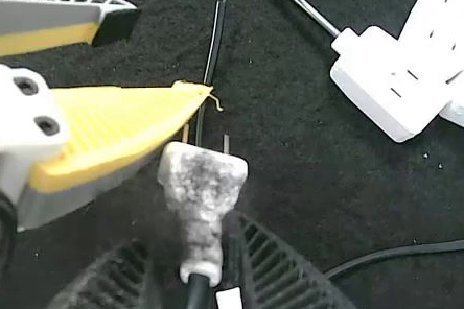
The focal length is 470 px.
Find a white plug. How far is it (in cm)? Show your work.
Position in the image: (374, 69)
Edges: (338, 36), (430, 121)
Size in pixels = √((430 - 338)² + (121 - 36)²) = 125 px
Actual size ≈ 5.7 cm
Distance = focal length × actual size / size in pixels = 470 × 5.7 / 125 = 21.4 cm
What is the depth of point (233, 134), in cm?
22.0
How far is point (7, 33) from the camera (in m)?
0.139
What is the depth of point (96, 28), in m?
0.159
